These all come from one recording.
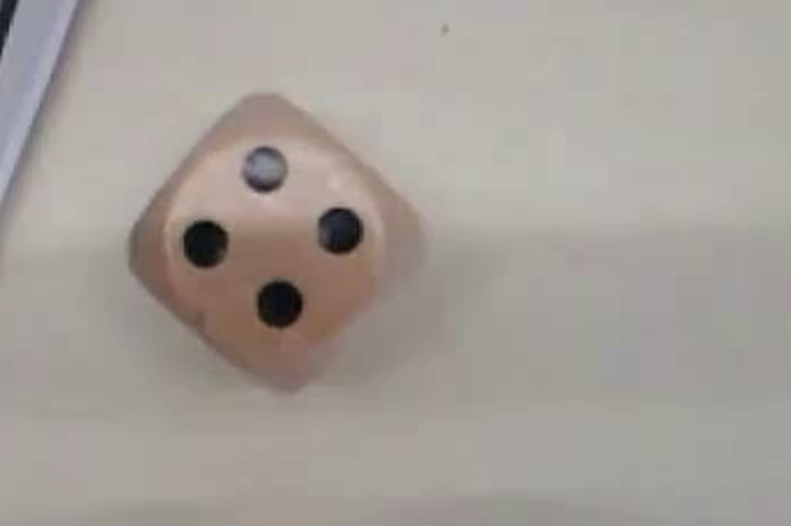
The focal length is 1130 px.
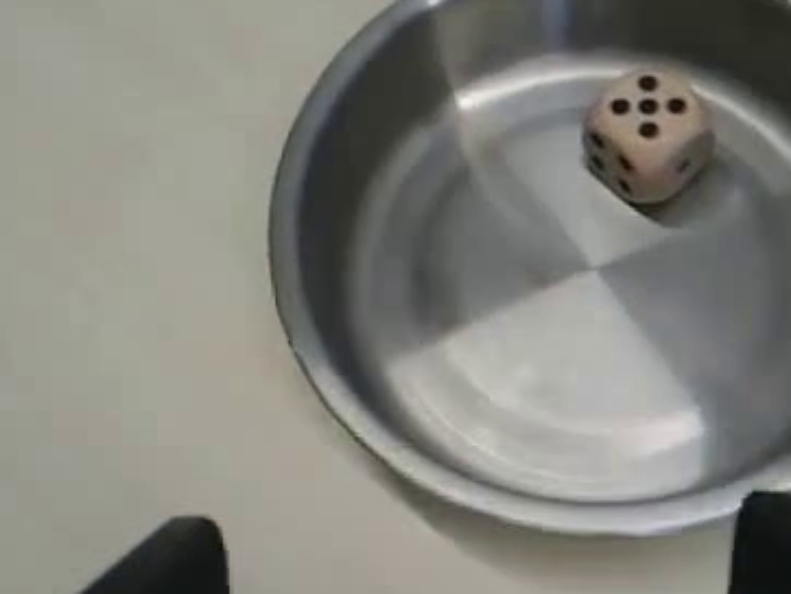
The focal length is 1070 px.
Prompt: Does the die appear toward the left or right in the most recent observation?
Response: right

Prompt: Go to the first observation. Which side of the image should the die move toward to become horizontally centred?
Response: right

